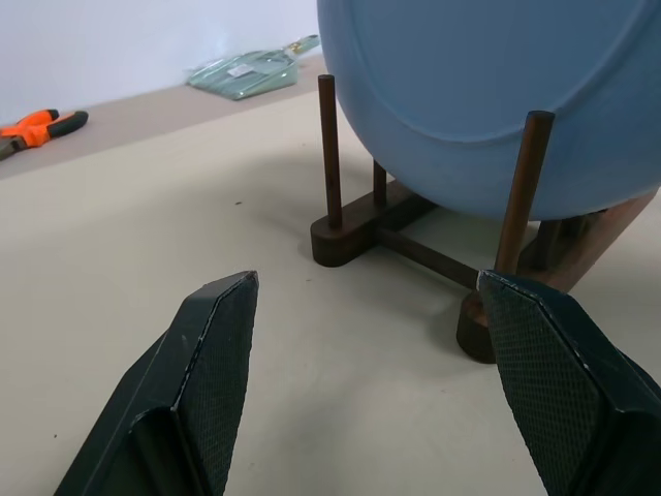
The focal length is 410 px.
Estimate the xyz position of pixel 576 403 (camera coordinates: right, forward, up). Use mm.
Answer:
(39, 65, -24)

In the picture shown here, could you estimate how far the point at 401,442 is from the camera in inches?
5.12

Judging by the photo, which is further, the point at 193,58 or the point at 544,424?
the point at 193,58

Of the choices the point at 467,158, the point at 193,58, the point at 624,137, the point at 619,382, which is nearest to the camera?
the point at 619,382

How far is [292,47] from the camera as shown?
623 mm

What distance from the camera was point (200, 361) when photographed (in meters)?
0.066

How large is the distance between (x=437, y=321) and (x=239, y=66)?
1.787ft

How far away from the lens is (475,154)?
0.155 meters

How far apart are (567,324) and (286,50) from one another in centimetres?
63.6

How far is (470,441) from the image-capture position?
12.9 centimetres

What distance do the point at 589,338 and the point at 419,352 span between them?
98 mm

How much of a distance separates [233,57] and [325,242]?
535mm

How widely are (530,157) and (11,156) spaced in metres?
0.457

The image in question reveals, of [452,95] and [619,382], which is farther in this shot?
[452,95]

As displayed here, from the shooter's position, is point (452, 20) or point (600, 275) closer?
point (452, 20)

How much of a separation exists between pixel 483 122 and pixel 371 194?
10.8 cm

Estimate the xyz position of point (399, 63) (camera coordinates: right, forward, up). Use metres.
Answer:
(0.028, 0.166, 0.077)

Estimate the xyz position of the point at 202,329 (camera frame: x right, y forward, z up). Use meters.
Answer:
(-0.022, 0.070, -0.013)

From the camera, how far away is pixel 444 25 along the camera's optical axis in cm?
14.5

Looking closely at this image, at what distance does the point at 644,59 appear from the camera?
109 millimetres

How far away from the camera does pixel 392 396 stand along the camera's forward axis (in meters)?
0.146

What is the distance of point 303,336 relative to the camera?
17.2 centimetres

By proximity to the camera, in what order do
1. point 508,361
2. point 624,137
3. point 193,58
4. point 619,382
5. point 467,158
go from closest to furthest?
point 619,382 < point 508,361 < point 624,137 < point 467,158 < point 193,58
